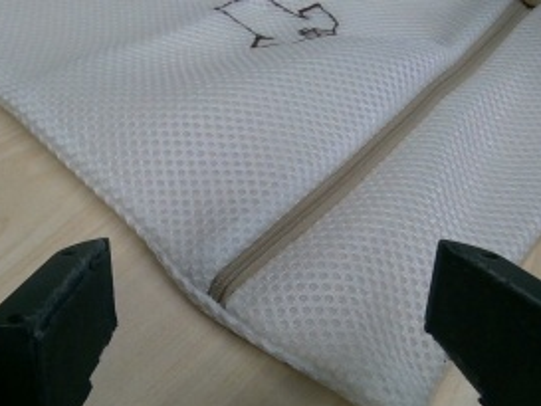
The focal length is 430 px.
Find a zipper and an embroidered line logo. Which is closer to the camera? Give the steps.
Zipper: pixel (333, 189), depth ≈ 17.7 cm
Embroidered line logo: pixel (278, 24), depth ≈ 23.6 cm
Depths: 17.7 < 23.6
Answer: zipper
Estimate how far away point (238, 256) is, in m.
0.158
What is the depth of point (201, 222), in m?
0.165
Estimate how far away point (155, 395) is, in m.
0.131
